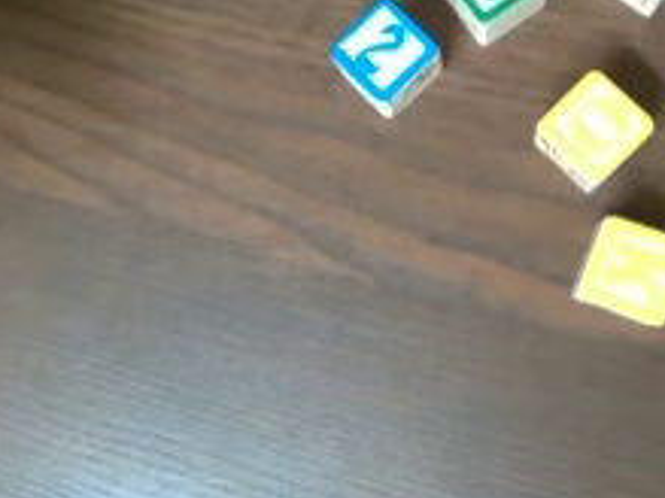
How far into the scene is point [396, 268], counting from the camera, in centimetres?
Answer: 38.7 centimetres
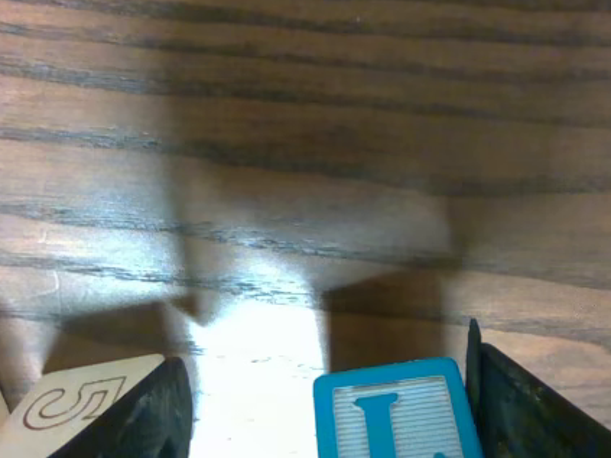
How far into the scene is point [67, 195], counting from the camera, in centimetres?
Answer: 9.9 centimetres
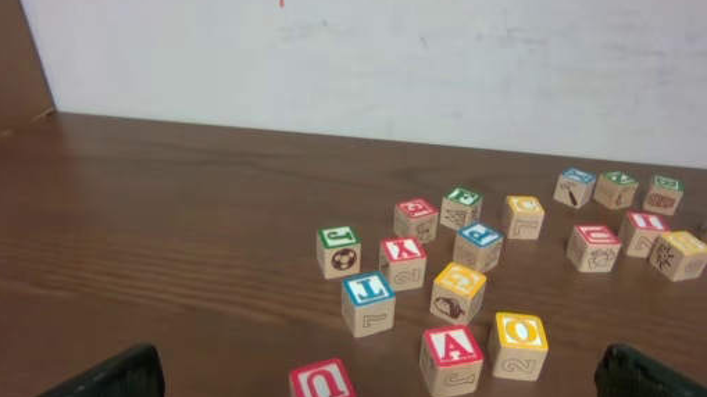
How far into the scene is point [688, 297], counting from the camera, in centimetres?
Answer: 35.4 centimetres
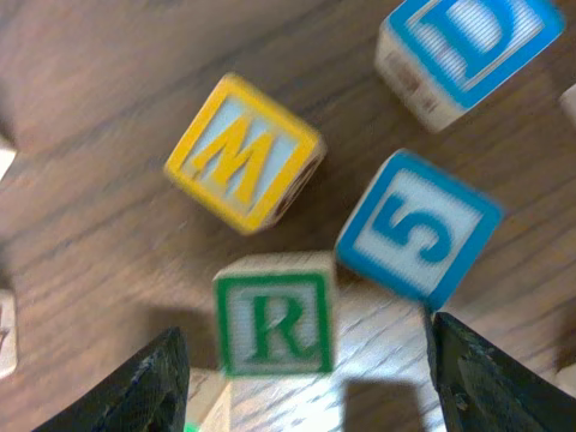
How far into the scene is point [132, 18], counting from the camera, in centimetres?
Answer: 13.6 centimetres
